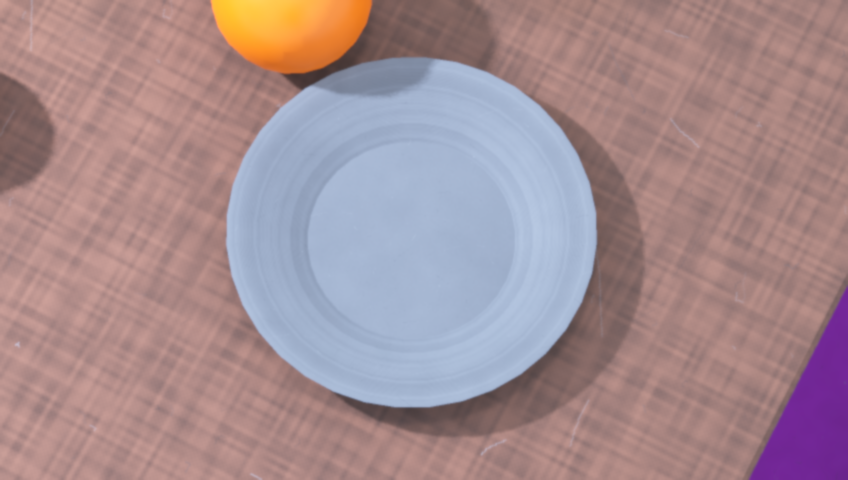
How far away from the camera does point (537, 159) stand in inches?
59.68

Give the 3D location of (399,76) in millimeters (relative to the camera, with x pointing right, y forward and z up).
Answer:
(-12, 1526, 78)

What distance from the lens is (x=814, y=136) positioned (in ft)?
5.034

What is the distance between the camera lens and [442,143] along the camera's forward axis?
5.012 feet

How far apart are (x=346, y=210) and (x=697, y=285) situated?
170 mm

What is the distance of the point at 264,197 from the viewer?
1.509 meters

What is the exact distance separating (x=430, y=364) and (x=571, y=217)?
0.097m

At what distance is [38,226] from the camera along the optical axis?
1.518 metres

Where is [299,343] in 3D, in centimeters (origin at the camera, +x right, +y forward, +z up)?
(-5.8, 148.4, -4.8)

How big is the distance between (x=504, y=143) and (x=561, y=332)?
0.329 ft

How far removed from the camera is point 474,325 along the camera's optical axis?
4.912 ft

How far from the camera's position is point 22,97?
1539mm

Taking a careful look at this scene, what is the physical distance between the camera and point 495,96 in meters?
1.523

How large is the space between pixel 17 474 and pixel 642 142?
33.6cm
